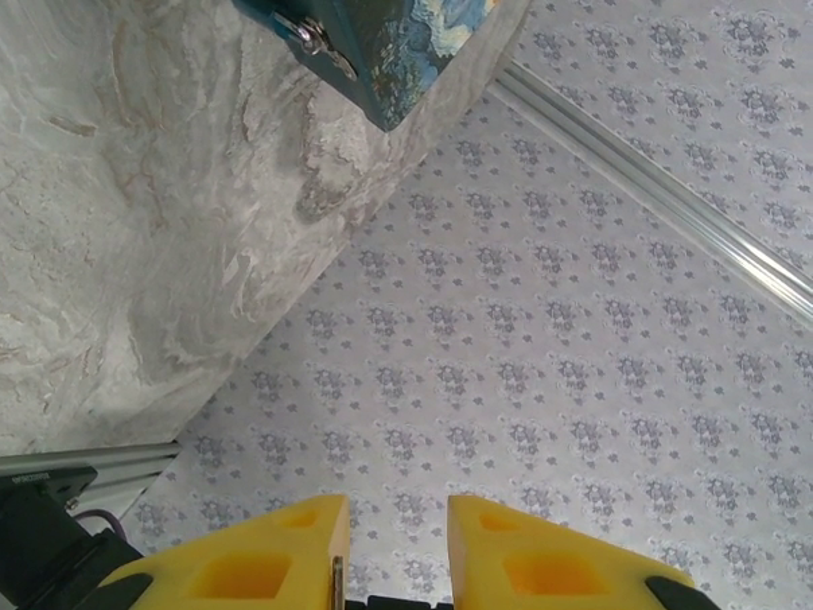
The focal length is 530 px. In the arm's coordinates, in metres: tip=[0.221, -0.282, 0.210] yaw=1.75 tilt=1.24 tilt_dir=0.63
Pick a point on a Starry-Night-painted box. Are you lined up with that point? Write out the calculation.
Starry-Night-painted box: pixel (380, 50)
Where the gripper would land, going straight down: left of the picture
Gap right in the picture ≈ 0.134 m
Gap up in the picture ≈ -0.133 m
Picture right, in the arm's axes = (cos(yaw), sin(yaw)) = (cos(1.75), sin(1.75)) = (-0.178, 0.984)
Picture up, in the arm's axes = (-sin(yaw), cos(yaw)) = (-0.984, -0.178)
Move = gap right * picture right + gap up * picture up = 0.134 * (-0.178, 0.984) + (-0.133) * (-0.984, -0.178) = (0.107, 0.156) m
New position = tip + move = (0.221, -0.282) + (0.107, 0.156) = (0.328, -0.126) m
Distance to move = sqrt(0.107^2 + 0.156^2) = 0.189 m
Lined up (within 0.02 m)? 0.189 >= 0.02, so no
